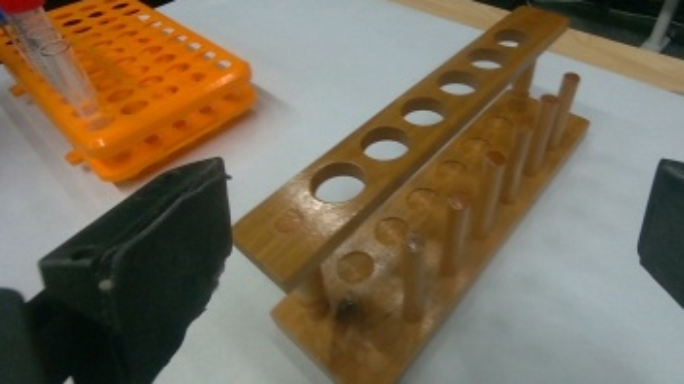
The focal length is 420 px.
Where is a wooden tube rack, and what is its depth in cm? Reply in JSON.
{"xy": [374, 255], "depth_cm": 23.0}
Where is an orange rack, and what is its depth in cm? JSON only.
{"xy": [169, 80], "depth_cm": 30.7}
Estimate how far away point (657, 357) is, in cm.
19.7
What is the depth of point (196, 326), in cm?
21.9
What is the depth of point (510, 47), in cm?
24.8
